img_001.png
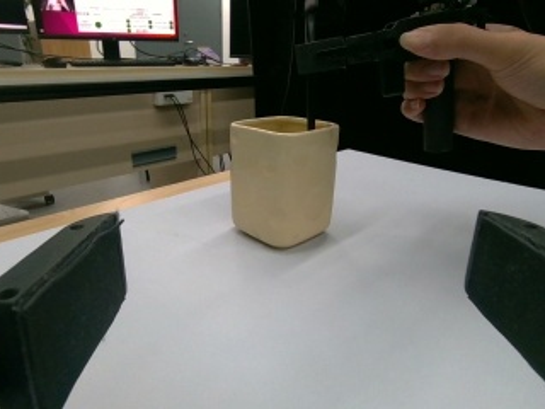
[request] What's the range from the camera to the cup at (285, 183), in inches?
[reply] 12.4 inches.
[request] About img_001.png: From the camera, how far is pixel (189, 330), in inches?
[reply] 9.5 inches.
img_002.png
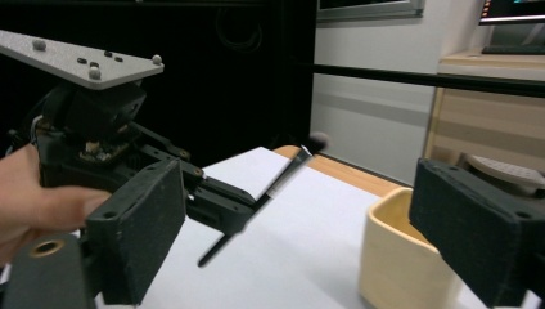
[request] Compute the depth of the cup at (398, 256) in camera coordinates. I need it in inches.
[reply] 9.6 inches.
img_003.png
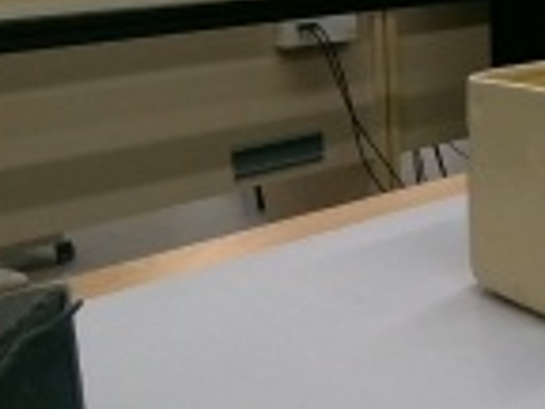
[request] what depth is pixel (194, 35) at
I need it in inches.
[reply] 60.9 inches.
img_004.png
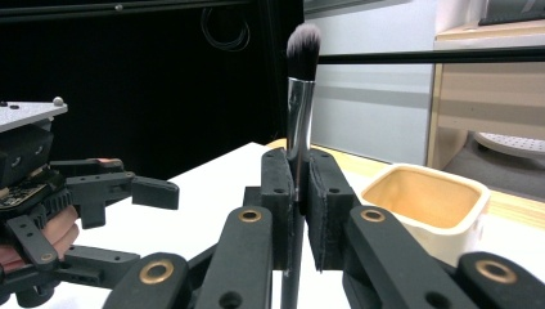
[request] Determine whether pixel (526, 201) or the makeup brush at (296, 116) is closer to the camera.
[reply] The makeup brush at (296, 116).
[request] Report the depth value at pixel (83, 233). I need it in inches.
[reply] 16.5 inches.
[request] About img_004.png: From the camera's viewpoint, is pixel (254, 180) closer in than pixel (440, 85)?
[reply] Yes.
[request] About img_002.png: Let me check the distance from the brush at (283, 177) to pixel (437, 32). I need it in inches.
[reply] 53.5 inches.
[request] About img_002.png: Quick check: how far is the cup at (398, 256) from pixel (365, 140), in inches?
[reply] 59.4 inches.
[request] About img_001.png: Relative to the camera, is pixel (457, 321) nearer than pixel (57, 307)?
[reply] No.
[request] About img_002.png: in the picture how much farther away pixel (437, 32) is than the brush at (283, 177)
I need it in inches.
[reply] 40.2 inches.
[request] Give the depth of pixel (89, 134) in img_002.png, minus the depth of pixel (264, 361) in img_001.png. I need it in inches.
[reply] -2.0 inches.
